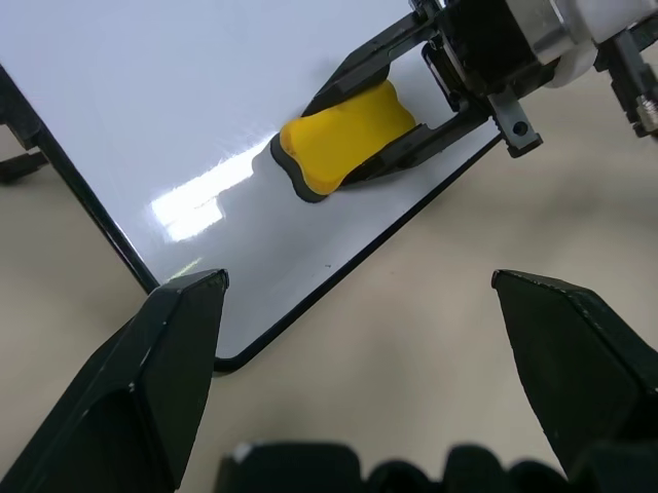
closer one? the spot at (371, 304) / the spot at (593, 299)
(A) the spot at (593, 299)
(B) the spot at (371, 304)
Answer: (A) the spot at (593, 299)
